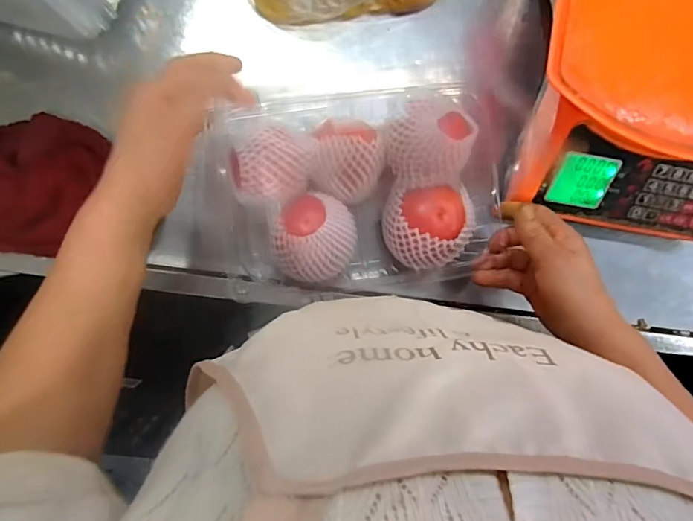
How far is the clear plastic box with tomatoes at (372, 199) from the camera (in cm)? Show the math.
Opposite edges: (207, 203), (497, 177)
Actual size ≈ 28.0 cm
Size in pixels = √((497 - 207)² + (203 - 177)²) = 291 px
Focal length ≈ 480 px
Distance from the camera = focal length · actual size / size in pixels = 480 · 28.0 / 291 = 46.2 cm
